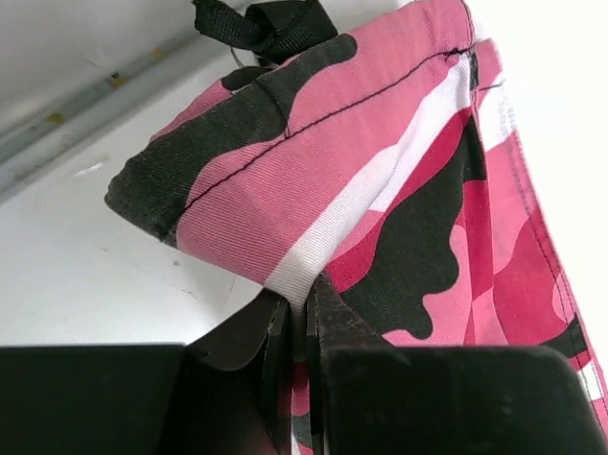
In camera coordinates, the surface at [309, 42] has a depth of 19.0 centimeters.
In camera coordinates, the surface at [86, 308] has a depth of 22.3 centimeters.
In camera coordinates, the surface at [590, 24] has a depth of 21.8 centimeters.
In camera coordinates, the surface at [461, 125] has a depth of 21.7 centimeters.
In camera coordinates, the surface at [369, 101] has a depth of 16.8 centimeters.
